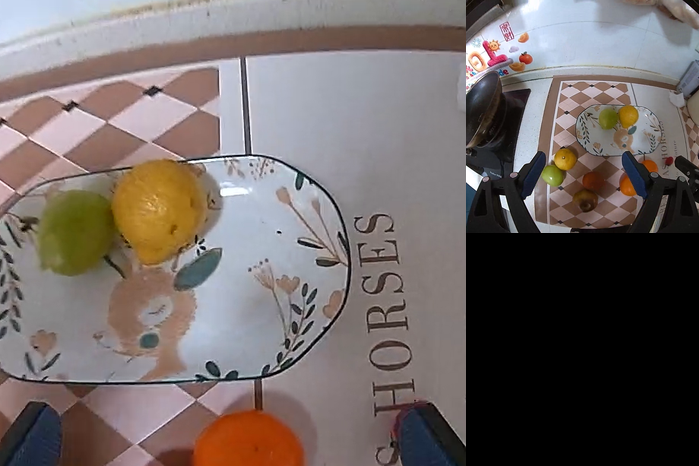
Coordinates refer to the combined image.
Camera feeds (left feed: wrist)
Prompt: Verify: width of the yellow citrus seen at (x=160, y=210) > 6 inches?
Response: no

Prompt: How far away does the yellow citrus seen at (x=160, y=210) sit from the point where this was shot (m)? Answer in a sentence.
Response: From the lens, the yellow citrus seen at (x=160, y=210) is about 0.281 meters away.

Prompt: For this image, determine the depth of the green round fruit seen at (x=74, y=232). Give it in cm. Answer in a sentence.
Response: The camera is separated from the green round fruit seen at (x=74, y=232) by 29.4 centimeters.

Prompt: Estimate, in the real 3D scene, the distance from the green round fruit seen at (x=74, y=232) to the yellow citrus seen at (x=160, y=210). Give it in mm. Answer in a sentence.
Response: From the green round fruit seen at (x=74, y=232) to the yellow citrus seen at (x=160, y=210) it is 61 millimeters.

